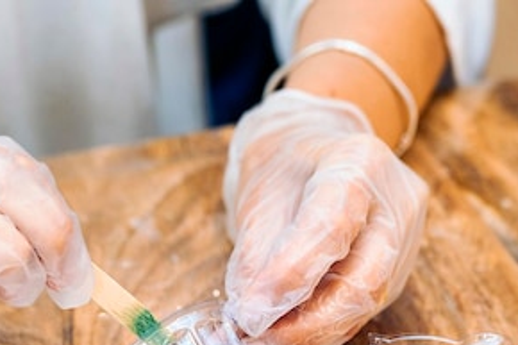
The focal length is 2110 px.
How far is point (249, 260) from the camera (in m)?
0.747
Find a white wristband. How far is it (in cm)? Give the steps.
Position in the image: (374, 63)
Opposite edges: (297, 52), (417, 109)
Size in the image = √((417 − 297)² + (109 − 52)²) = 133 px
Physical size ≈ 5.5 cm
Depth = focal length × physical size ÷ size in the image = 2110 × 5.5 ÷ 133 = 87.3 cm
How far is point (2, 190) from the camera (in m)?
0.699
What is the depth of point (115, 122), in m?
0.965
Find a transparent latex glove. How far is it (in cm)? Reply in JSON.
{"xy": [313, 224], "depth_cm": 73.8}
